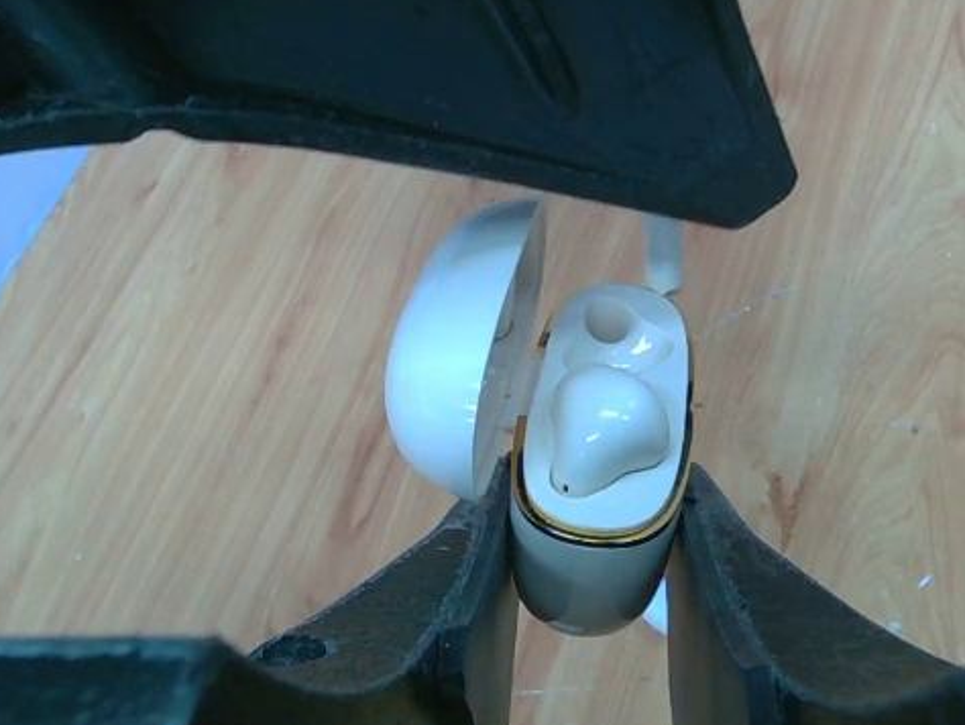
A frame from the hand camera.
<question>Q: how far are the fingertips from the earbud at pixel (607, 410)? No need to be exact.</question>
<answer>roughly 4 centimetres</answer>
